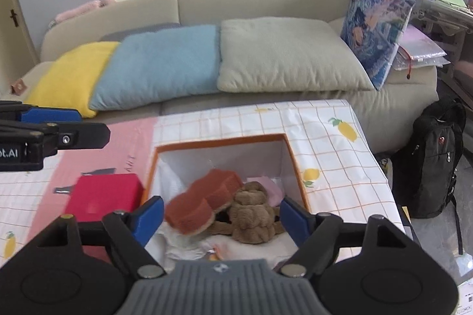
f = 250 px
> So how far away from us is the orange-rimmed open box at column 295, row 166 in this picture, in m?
Close to 0.326m.
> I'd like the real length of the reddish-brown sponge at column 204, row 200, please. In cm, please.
About 12.1cm, I think.
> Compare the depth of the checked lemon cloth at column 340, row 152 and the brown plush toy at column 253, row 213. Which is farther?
That's the checked lemon cloth.
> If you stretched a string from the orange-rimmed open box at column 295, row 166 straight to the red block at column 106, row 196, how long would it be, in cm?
Approximately 27.2cm.
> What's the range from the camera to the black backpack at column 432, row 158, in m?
About 0.580m.
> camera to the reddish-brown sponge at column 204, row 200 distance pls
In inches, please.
That's 12.6in.
